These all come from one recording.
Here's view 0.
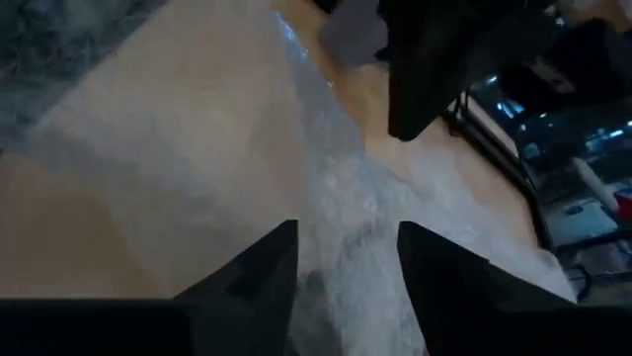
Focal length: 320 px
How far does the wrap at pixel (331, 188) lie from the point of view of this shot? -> 33.1 centimeters
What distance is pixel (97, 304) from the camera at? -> 3.4 centimeters
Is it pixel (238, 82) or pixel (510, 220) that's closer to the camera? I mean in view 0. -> pixel (238, 82)
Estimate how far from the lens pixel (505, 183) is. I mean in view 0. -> 67.2 centimeters
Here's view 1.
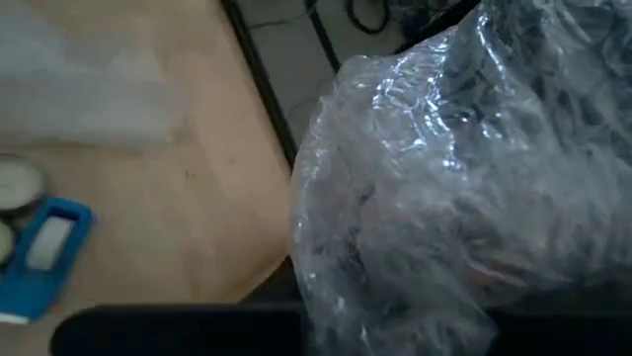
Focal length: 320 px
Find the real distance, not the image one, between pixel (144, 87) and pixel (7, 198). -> 21.0 centimeters
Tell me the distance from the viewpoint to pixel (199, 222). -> 44.9 centimeters
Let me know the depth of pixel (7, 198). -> 31.5 centimeters
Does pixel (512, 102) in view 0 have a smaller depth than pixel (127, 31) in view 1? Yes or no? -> yes
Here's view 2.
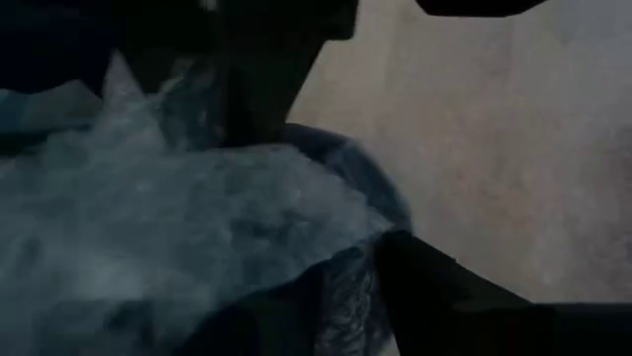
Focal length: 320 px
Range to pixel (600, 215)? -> 19.7 centimeters
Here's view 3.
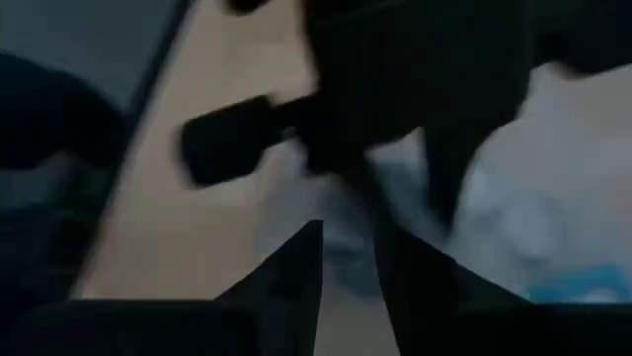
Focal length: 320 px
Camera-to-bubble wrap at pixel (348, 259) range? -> 27.8 centimeters
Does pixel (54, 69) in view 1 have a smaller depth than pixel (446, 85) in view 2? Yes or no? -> no
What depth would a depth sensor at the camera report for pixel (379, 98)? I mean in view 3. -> 10.8 centimeters
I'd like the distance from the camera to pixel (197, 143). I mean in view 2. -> 8.3 centimeters
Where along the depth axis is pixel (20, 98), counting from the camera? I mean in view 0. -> 18.9 centimeters
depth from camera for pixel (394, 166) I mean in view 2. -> 21.1 centimeters
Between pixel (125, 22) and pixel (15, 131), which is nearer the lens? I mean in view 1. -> pixel (15, 131)
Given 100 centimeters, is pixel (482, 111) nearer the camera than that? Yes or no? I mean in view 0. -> yes
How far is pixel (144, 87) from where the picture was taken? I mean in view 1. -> 44.9 centimeters
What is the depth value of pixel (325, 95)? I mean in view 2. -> 22.5 centimeters
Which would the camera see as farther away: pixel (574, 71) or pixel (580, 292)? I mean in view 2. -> pixel (574, 71)
